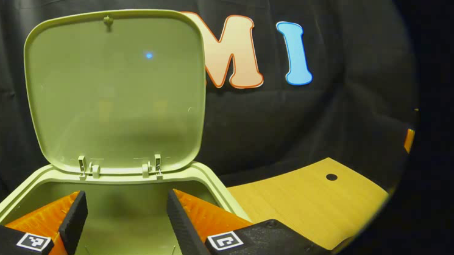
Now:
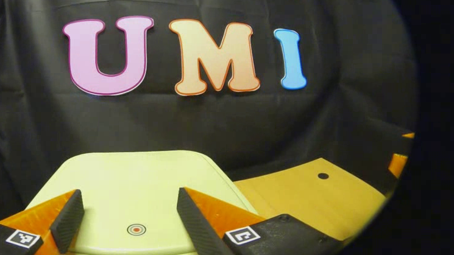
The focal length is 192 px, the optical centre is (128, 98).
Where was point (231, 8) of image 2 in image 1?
[230, 0]
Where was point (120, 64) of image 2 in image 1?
hidden
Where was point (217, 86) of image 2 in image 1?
[218, 83]
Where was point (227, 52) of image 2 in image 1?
[227, 46]
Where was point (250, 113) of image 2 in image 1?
[253, 111]
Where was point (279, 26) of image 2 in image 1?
[281, 19]
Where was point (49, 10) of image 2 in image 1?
[38, 7]
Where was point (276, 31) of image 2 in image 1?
[278, 24]
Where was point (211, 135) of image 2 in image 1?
[212, 135]
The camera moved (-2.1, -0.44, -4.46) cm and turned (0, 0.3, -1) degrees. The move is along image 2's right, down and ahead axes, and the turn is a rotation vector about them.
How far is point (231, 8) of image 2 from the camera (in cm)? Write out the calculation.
In image 1: (230, 0)
Lens distortion: too large to triangulate
Depth by eye ≈ 57.8 cm
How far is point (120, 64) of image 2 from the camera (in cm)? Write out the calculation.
In image 1: hidden, so can't triangulate
Depth by eye ≈ 60.8 cm
